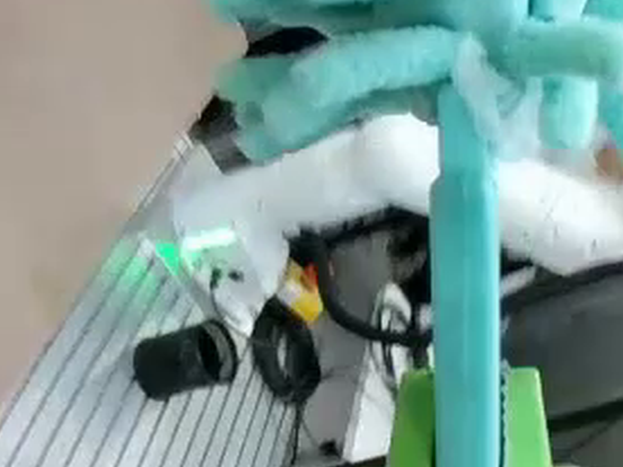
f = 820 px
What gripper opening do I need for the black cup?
0.066 meters
